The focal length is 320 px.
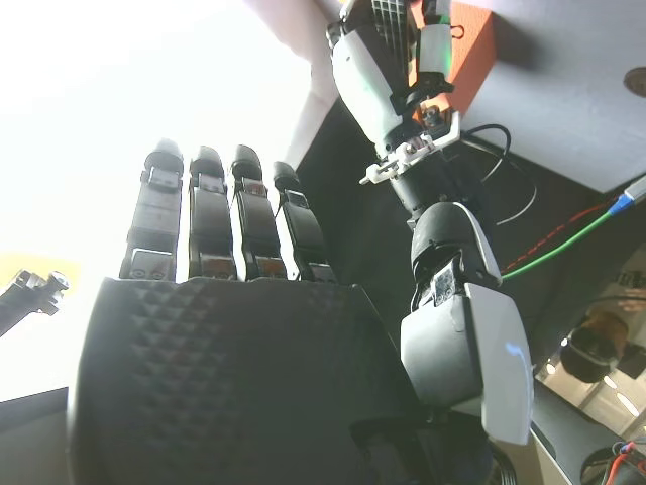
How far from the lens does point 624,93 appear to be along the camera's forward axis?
34.7 cm

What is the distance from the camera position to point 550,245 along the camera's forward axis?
0.73m

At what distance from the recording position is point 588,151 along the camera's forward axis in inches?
20.37

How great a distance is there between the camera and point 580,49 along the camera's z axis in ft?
1.05

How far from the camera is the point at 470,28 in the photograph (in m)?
0.35
